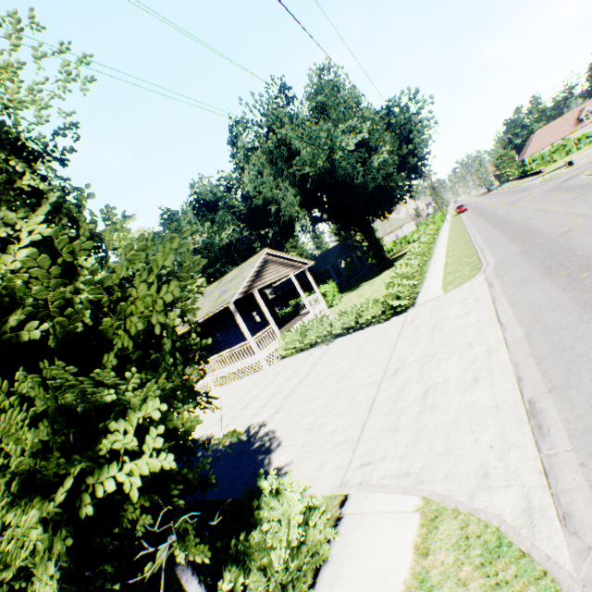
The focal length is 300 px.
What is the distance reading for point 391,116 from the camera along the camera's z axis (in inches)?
1067

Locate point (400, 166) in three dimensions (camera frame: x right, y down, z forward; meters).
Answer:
(10.71, -13.28, 30.45)

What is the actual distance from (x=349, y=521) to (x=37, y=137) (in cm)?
623

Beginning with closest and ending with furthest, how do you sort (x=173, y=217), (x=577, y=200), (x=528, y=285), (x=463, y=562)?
(x=463, y=562) → (x=528, y=285) → (x=577, y=200) → (x=173, y=217)

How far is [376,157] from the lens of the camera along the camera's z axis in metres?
24.9

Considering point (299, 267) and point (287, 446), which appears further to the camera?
point (299, 267)

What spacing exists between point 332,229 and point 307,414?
5327 cm

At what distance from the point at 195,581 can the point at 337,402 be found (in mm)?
6081

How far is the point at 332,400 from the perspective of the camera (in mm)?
9008

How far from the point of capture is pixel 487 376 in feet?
20.4

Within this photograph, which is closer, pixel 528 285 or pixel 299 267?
pixel 528 285

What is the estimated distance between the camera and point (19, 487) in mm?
1860

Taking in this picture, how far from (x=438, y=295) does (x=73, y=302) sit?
1355 cm

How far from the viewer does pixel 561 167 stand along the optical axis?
41.1 metres

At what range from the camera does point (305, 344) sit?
16.7 m

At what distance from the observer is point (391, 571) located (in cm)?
355

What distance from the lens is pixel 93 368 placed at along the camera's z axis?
255cm

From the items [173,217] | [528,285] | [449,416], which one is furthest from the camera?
[173,217]

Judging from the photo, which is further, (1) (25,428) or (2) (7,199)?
(2) (7,199)

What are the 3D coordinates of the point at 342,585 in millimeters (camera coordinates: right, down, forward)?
(581, 3607, 3682)

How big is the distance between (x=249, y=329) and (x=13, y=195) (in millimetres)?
22168

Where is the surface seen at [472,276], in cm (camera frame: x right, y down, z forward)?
(801, -90, 1346)

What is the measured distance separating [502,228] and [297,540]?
23709 mm
